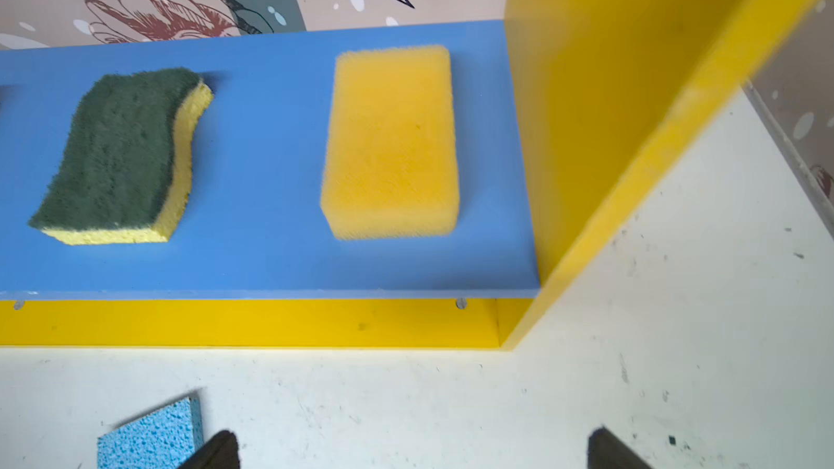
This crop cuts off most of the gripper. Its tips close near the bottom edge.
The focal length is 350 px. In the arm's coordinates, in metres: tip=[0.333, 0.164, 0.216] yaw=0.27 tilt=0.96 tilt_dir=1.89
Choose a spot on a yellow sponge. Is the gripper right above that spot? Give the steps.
Yellow sponge: at (389, 184)
Spot straight below the gripper: (432, 451)
Offset right in the image ≈ -0.016 m
Offset up in the image ≈ 0.107 m
Image right, in the arm's axes = (cos(yaw), sin(yaw)) = (cos(0.27), sin(0.27)) = (0.964, 0.267)
Image up, in the arm's axes = (-sin(yaw), cos(yaw)) = (-0.267, 0.964)
Move = offset right · image right + offset up · image up = -0.016 · (0.964, 0.267) + 0.107 · (-0.267, 0.964) = (-0.044, 0.099) m
New position = tip + move = (0.333, 0.164) + (-0.044, 0.099) = (0.289, 0.263) m
Length of the move = √((-0.044)² + 0.099²) = 0.108 m
Lined up (within 0.02 m)? 0.108 ≥ 0.02, so no
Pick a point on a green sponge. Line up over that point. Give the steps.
Green sponge: at (118, 193)
Spot straight below the gripper: (432, 451)
Offset right in the image ≈ -0.166 m
Offset up in the image ≈ 0.112 m
Image right, in the arm's axes = (cos(yaw), sin(yaw)) = (cos(0.27), sin(0.27)) = (0.964, 0.267)
Image up, in the arm's axes = (-sin(yaw), cos(yaw)) = (-0.267, 0.964)
Move = offset right · image right + offset up · image up = -0.166 · (0.964, 0.267) + 0.112 · (-0.267, 0.964) = (-0.190, 0.064) m
New position = tip + move = (0.333, 0.164) + (-0.190, 0.064) = (0.143, 0.228) m
Length of the move = √((-0.190)² + 0.064²) = 0.200 m
Lined up before moving (within 0.02 m)? 0.200 ≥ 0.02, so no
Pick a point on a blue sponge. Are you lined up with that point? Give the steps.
Blue sponge: at (145, 448)
Spot straight below the gripper: (432, 451)
Offset right in the image ≈ -0.226 m
Offset up in the image ≈ -0.002 m
Image right, in the arm's axes = (cos(yaw), sin(yaw)) = (cos(0.27), sin(0.27)) = (0.964, 0.267)
Image up, in the arm's axes = (-sin(yaw), cos(yaw)) = (-0.267, 0.964)
Move = offset right · image right + offset up · image up = -0.226 · (0.964, 0.267) + (-0.002) · (-0.267, 0.964) = (-0.217, -0.062) m
New position = tip + move = (0.333, 0.164) + (-0.217, -0.062) = (0.116, 0.102) m
Length of the move = √((-0.217)² + (-0.062)²) = 0.226 m
Lined up (within 0.02 m)? 0.226 ≥ 0.02, so no
